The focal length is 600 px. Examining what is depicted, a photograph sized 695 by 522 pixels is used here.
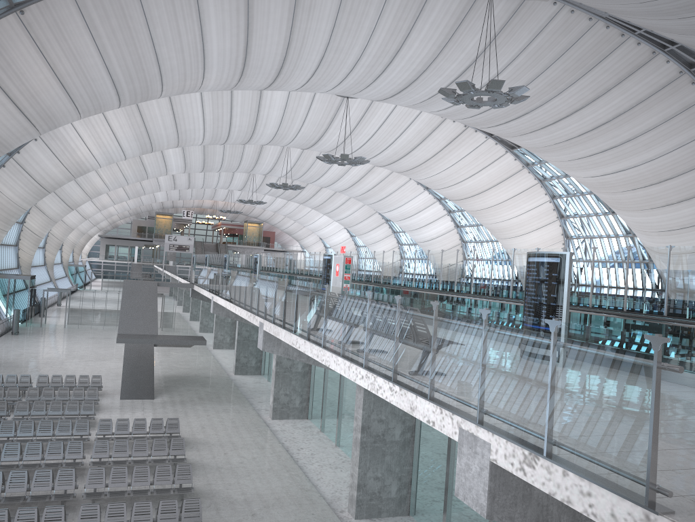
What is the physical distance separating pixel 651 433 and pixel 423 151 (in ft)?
161

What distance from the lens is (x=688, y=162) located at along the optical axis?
3663 cm

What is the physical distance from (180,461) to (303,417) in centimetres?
841

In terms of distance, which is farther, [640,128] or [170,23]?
[640,128]

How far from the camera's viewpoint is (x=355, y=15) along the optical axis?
2789 centimetres

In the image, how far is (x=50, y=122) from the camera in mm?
28822

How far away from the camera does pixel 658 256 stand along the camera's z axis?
447 inches

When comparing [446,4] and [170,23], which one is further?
[446,4]

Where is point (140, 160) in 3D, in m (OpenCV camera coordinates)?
(-20.95, -10.18, 60.82)

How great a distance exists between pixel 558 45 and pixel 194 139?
29.0m

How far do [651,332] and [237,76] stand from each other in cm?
2649

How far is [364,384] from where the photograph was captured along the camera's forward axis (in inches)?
325

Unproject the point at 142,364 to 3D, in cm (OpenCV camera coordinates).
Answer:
(-999, 504, 2929)

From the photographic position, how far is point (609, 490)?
3974 millimetres

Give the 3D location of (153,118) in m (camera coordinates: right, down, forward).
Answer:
(-13.96, -10.24, 43.36)

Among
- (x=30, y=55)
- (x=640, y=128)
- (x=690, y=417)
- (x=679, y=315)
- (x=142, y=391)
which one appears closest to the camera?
(x=690, y=417)

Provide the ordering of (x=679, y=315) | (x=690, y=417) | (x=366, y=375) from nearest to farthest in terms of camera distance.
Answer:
(x=690, y=417) < (x=366, y=375) < (x=679, y=315)

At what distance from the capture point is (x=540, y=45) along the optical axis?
3063 cm

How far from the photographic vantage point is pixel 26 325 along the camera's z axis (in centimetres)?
4825

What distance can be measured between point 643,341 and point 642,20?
1086 inches

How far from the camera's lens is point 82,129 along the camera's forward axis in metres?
41.5

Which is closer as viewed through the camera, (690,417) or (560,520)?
(560,520)

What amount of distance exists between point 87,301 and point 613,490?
51382mm
